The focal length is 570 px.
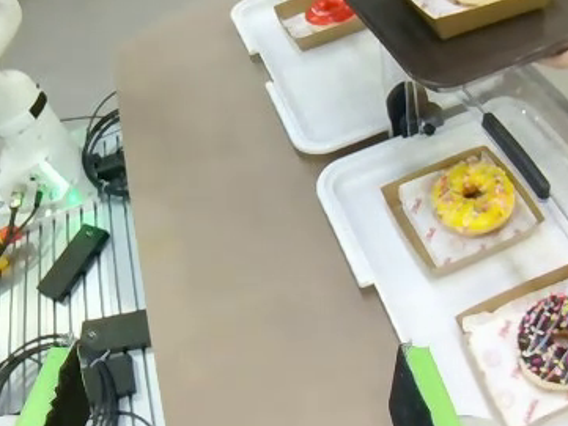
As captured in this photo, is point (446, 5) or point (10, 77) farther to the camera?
point (10, 77)

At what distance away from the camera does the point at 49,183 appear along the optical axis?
1.005m

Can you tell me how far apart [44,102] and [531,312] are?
34.06 inches

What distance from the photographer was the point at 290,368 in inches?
22.53

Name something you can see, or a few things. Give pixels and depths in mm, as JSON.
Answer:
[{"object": "brown table", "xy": [228, 283], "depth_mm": 659}]

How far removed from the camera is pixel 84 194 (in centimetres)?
102.2

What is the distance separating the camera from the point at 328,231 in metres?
0.671

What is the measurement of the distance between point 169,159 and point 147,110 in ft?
0.477

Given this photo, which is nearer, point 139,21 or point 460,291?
point 460,291

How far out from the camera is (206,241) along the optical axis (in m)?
0.706

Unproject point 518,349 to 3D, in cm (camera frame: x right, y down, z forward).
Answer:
(22.0, 12.6, 49.0)

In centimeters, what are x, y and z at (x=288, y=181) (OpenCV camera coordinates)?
(0.7, -4.1, 73.7)

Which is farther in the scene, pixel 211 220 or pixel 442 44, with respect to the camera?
pixel 211 220

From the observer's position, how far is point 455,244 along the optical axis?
1.976 ft

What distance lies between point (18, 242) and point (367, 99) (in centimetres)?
68.6

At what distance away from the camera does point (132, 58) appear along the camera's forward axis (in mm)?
1038

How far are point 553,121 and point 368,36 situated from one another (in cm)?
34.5

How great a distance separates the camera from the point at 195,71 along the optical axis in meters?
0.950
